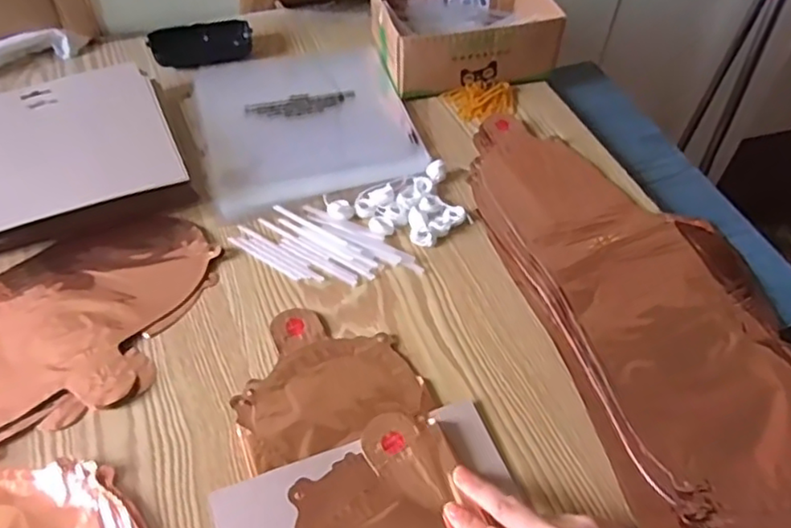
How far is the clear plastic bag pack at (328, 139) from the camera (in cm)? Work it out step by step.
Endpoints: (204, 163), (408, 112)
Actual size ≈ 21.5 cm
Apparent size = sqrt((408 - 204)^2 + (163 - 112)^2) = 210 px
Focal length ≈ 640 px
Depth = focal length * actual size / apparent size = 640 * 21.5 / 210 = 65.5 cm
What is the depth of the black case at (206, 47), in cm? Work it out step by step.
Endpoints: (151, 52), (252, 38)
Actual size ≈ 11.6 cm
Apparent size = sqrt((252 - 151)^2 + (52 - 38)^2) = 102 px
Depth = focal length * actual size / apparent size = 640 * 11.6 / 102 = 72.8 cm
